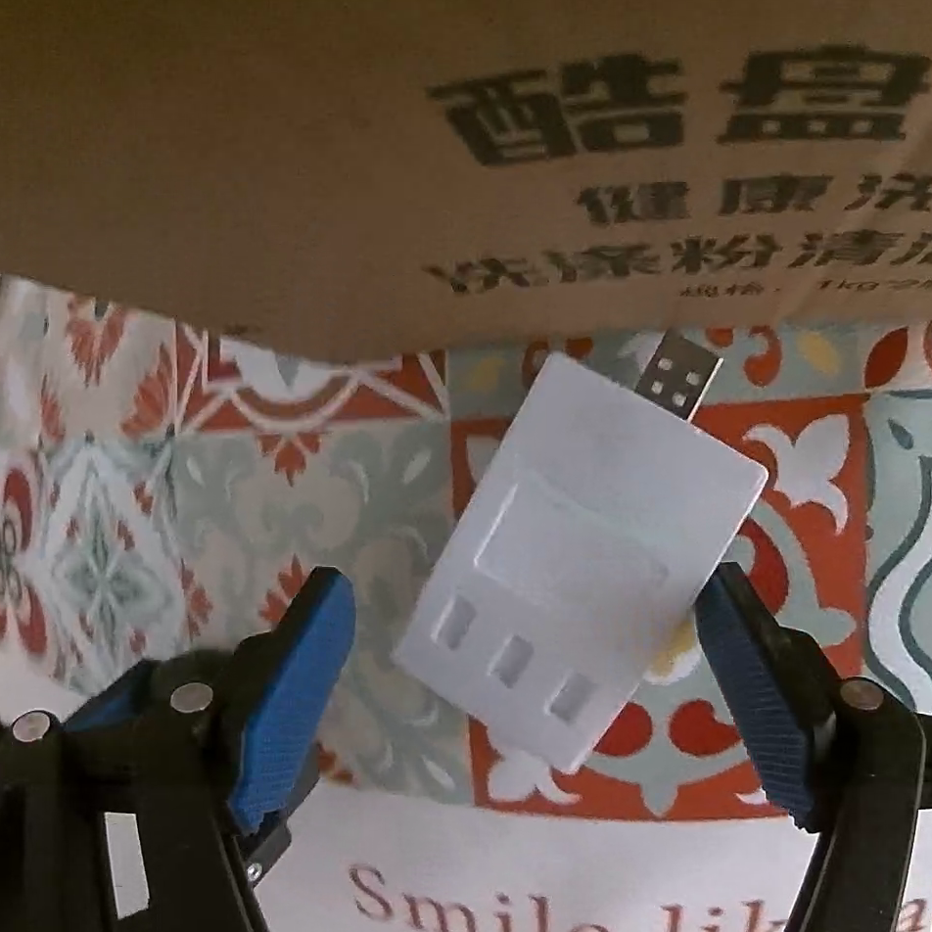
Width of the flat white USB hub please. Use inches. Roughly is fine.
2
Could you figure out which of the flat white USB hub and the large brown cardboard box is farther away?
flat white USB hub
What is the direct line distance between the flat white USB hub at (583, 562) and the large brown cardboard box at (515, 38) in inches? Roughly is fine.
4
